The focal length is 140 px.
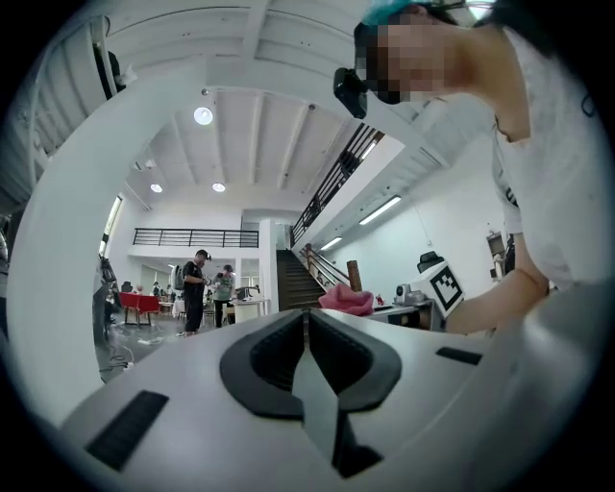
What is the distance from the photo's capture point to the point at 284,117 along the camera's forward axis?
4124mm

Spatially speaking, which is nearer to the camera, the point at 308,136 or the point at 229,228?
the point at 308,136

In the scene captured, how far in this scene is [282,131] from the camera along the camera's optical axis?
4.629 metres

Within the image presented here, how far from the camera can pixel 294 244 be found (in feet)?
20.451

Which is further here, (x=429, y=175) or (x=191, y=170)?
(x=191, y=170)

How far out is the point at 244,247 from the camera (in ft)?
19.754

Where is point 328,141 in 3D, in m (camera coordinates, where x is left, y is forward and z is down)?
(-0.925, 5.101, -4.094)

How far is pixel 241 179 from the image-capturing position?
21.240 feet

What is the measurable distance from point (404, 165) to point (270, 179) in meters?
6.267

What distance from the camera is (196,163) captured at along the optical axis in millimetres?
4626

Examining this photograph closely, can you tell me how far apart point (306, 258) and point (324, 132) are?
4.794m

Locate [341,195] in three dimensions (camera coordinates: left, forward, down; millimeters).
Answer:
(-778, 2962, -1022)

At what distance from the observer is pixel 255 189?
6996mm

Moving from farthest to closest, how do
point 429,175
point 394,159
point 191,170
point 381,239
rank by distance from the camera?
point 191,170
point 381,239
point 429,175
point 394,159

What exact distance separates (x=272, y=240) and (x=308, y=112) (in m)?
4.725

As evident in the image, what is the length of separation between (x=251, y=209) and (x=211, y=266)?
128.15 inches

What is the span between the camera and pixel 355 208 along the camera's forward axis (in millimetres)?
2989
